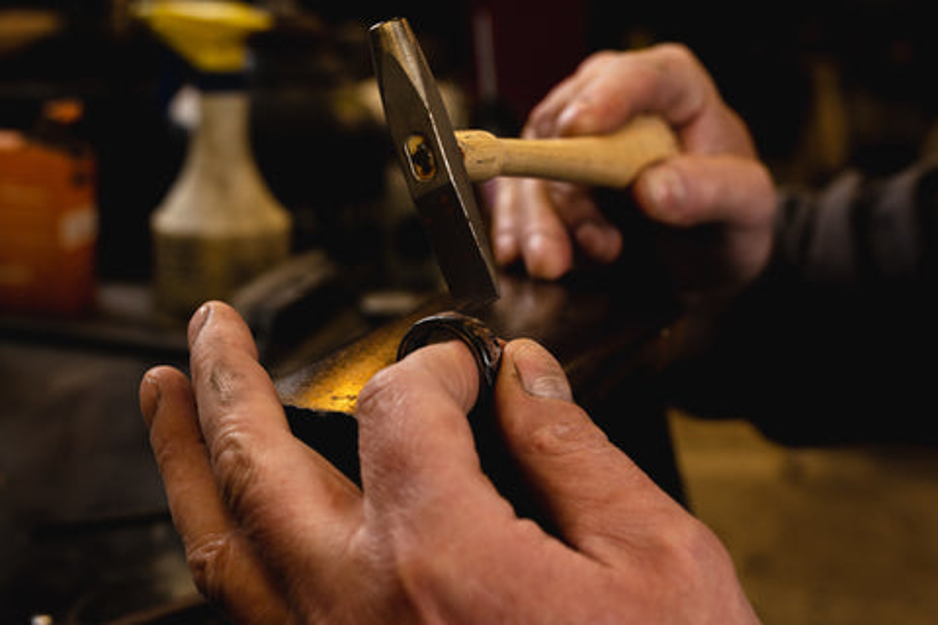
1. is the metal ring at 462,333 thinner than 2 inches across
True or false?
true
